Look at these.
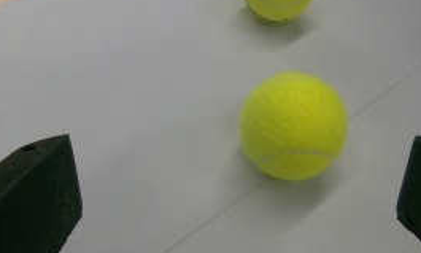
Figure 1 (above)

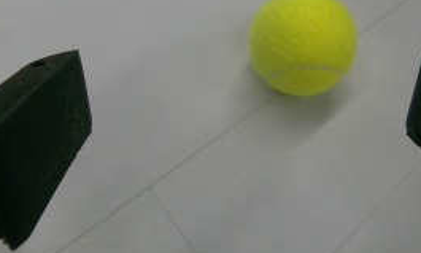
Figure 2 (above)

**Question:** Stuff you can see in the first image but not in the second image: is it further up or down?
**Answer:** up

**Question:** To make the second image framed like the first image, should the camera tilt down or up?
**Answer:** up

